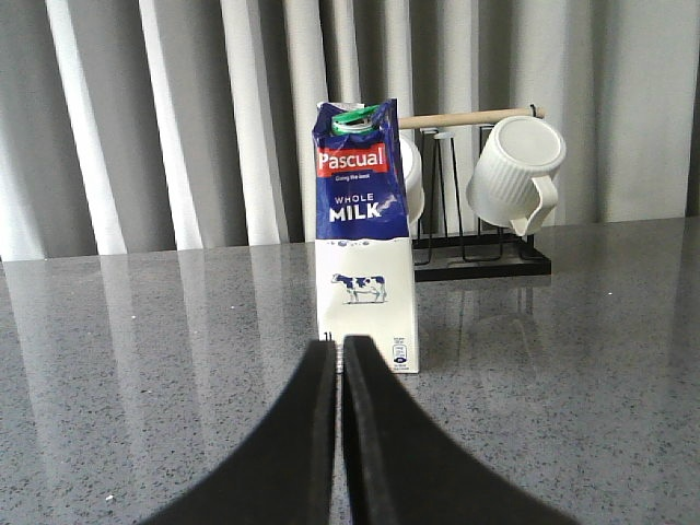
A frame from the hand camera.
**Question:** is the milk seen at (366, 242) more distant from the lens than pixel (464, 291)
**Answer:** no

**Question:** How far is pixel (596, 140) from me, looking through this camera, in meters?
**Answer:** 0.800 meters

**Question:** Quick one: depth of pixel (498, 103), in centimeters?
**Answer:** 78.1 centimeters

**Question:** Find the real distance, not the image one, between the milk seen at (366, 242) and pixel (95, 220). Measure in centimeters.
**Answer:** 57.0 centimeters

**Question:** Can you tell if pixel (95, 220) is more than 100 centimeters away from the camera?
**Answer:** no

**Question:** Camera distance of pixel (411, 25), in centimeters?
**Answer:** 73.0 centimeters

